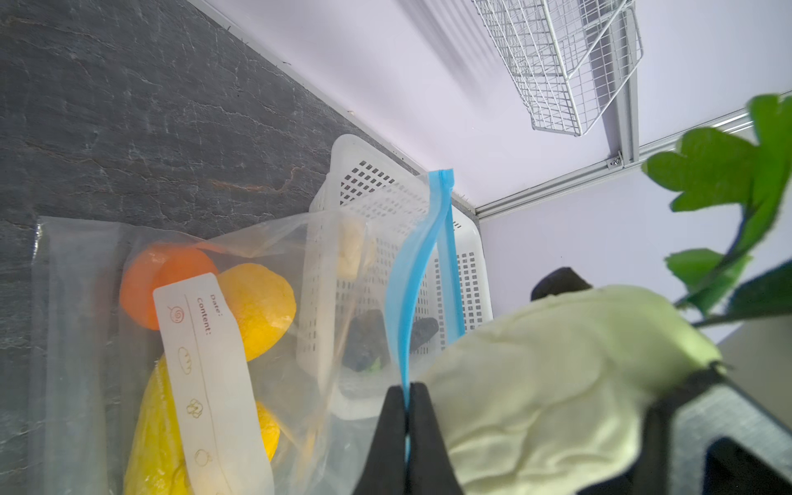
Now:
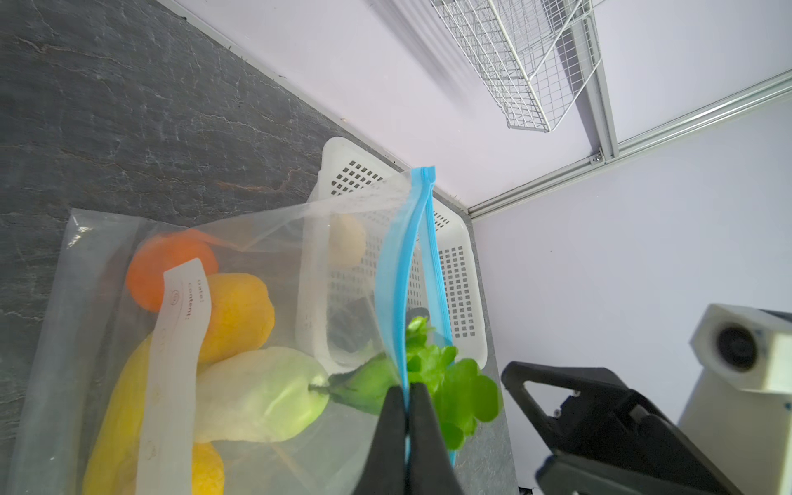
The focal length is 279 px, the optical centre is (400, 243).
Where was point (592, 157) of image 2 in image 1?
[609, 161]
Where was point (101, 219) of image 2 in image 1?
[79, 227]
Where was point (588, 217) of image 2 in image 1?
[602, 223]
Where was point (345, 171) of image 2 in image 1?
[355, 171]
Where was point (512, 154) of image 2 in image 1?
[527, 154]
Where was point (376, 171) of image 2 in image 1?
[388, 173]
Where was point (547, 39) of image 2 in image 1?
[581, 31]
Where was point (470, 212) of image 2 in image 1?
[478, 212]
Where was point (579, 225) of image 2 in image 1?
[593, 231]
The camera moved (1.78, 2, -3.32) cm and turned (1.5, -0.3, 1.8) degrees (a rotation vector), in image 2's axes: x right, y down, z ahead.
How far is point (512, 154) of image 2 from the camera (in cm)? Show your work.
Match in image 1: (527, 154)
Lens distortion: small
Corrected for the turn = (527, 154) rotated by (-1.5, 0.3, -1.8) degrees = (525, 158)
Parallax in x = 525 − 512 = 13 px
Pixels from centre = 525 − 400 = 125 px
Depth = (focal length × move right − pixels from centre × move ahead) ÷ parallax = (279 × 1.78 − 125 × (-3.32)) ÷ 13 = (496.62 − (-415)) ÷ 13 = 911.62 ÷ 13 = 70.1 cm
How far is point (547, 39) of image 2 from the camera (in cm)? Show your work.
Match in image 1: (581, 31)
Lens distortion: small, but non-square pixels can throw off triangulation
Depth by eye ≈ 43.5 cm
